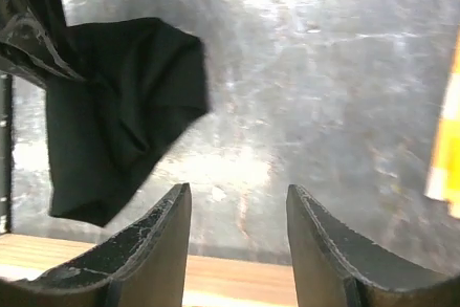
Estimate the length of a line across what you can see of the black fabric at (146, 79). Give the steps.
Real span ≈ 9.1 cm
Endpoints: (46, 92), (204, 73)
Span in the image = √((204 − 46)² + (92 − 73)²) = 159 px
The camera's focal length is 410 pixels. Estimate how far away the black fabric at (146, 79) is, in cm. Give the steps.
Depth = focal length × real span / span in the image = 410 × 9.1 / 159 = 23.5 cm
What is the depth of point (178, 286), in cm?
11.7
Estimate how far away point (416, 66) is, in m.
0.22
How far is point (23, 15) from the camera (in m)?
0.18
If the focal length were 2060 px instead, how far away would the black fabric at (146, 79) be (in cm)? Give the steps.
Depth = focal length × real span / span in the image = 2060 × 9.1 / 159 = 117.9 cm
